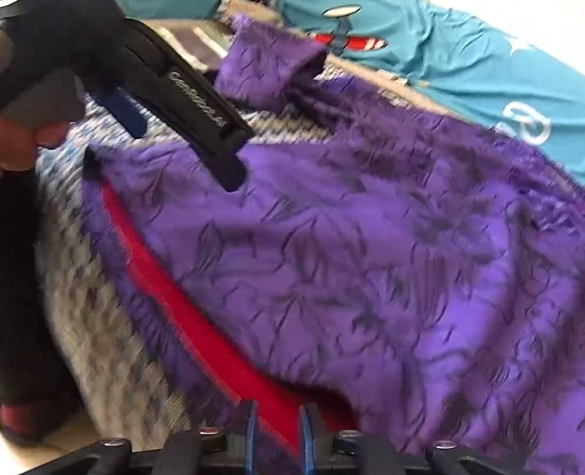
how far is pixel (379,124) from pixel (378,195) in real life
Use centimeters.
15.3
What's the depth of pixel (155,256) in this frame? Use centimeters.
25.6
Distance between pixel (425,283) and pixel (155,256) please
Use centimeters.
16.8
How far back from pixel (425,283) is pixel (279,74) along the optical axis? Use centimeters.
17.3
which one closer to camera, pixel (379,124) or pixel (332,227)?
pixel (332,227)
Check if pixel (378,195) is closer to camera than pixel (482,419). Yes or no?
No.
